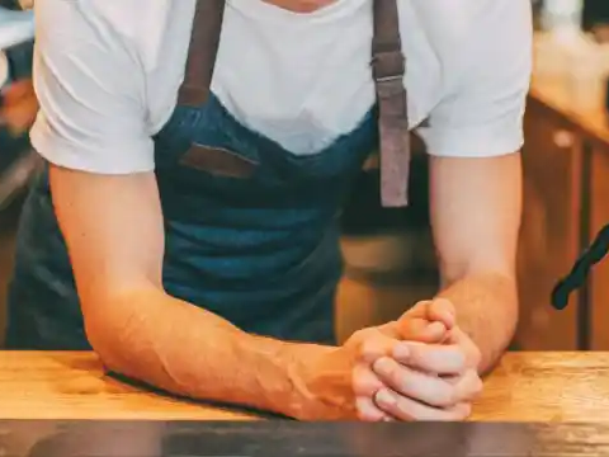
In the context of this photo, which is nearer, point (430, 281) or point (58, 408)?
point (58, 408)

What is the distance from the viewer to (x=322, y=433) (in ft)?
3.16

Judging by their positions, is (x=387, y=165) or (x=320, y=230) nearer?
(x=387, y=165)

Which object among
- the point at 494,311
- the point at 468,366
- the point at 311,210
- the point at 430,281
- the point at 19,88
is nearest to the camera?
the point at 468,366

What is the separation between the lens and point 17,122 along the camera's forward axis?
2950 mm

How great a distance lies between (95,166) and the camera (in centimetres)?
131

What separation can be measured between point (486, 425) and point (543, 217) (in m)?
2.41

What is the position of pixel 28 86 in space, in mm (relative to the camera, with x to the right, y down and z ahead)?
(-646, -331, 3095)

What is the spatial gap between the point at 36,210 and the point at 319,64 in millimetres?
533

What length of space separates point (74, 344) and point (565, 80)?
1947mm

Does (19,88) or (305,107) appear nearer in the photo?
(305,107)

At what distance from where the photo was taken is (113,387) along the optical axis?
4.05 feet

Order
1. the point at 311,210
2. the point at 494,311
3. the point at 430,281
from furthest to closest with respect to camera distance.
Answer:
1. the point at 430,281
2. the point at 311,210
3. the point at 494,311

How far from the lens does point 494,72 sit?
1.40 meters

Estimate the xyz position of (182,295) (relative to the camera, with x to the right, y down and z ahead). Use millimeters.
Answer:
(-154, 84, 1665)

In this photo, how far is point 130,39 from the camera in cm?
129

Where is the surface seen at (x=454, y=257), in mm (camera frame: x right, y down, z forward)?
(165, 31, 1442)

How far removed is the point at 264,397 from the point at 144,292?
0.20 m

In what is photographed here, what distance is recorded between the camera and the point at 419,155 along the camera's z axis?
359 cm

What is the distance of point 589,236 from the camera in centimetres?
284

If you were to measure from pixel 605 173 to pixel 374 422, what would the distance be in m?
1.74

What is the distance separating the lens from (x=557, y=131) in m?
3.11

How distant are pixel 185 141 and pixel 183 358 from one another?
307 mm
